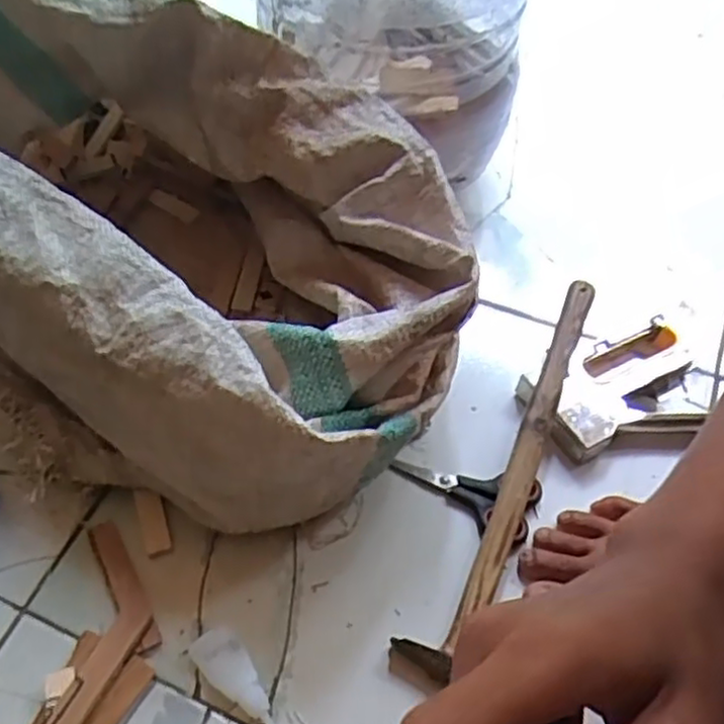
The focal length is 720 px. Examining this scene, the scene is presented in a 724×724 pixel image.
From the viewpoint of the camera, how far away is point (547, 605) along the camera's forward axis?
0.237 metres

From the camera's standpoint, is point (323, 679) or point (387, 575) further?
point (387, 575)

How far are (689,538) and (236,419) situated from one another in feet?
0.790

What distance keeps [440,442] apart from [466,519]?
0.211 ft

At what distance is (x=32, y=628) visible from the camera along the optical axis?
463 mm

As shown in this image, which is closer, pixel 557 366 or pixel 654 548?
pixel 654 548

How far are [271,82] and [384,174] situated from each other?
110 mm

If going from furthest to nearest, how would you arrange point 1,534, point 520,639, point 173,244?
point 173,244, point 1,534, point 520,639

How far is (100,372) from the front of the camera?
1.478ft

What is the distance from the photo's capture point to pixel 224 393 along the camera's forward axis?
0.413 meters

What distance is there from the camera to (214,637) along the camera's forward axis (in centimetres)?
45.5

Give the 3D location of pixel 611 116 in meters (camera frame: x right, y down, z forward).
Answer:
(0.313, -0.308, 0.965)

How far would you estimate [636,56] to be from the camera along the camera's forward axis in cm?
96.0

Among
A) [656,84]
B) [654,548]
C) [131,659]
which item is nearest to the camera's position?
[654,548]

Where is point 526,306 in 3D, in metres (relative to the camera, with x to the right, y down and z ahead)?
(0.219, -0.072, 0.998)

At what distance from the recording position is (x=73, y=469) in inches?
19.93

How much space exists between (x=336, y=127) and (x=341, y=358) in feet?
0.641

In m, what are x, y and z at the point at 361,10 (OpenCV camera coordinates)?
(-0.002, -0.249, 0.534)

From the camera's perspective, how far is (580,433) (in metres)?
0.550

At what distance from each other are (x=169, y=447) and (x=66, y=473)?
115 millimetres

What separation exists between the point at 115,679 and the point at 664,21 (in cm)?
97.3

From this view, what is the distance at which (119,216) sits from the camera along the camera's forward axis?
2.264 ft

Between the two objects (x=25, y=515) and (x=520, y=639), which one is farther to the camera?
(x=25, y=515)
